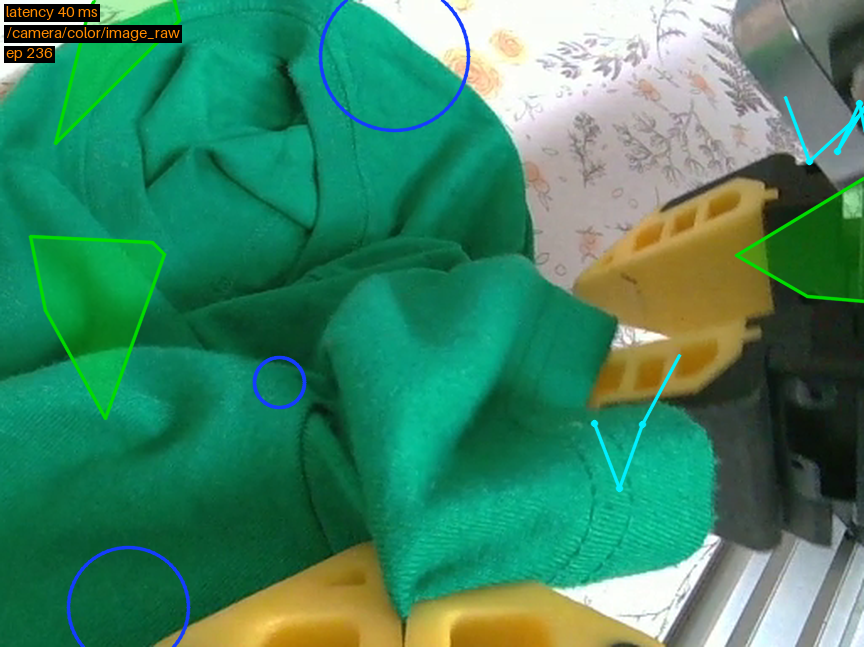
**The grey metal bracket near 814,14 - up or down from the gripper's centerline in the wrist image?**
For the fingers to point right at the grey metal bracket near 814,14, the wrist-cam view says move up.

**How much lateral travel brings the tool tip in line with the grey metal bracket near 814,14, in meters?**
The left-right offset of the grey metal bracket near 814,14 with respect to the end effector is 0.064 meters right.

